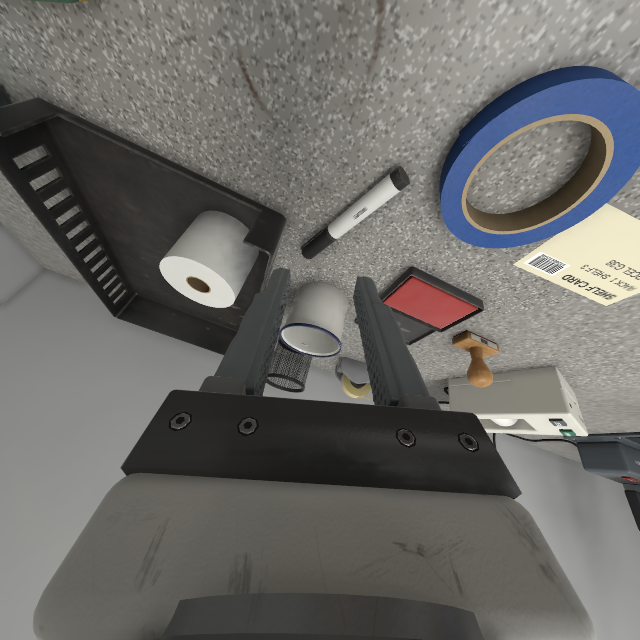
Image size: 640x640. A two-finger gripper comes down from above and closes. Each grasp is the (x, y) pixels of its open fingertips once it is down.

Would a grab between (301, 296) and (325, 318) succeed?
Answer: No

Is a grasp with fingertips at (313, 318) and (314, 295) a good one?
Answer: Yes

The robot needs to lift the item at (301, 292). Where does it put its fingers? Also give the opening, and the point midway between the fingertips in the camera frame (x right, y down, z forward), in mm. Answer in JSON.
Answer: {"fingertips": [[284, 304], [347, 317]], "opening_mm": 86, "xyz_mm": [-6, -12, 323]}

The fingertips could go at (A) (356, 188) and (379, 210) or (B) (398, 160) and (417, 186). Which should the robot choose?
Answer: A

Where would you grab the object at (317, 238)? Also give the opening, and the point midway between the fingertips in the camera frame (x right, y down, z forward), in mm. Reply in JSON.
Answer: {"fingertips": [[334, 204], [358, 230]], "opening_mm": 38, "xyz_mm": [28, -105, 251]}

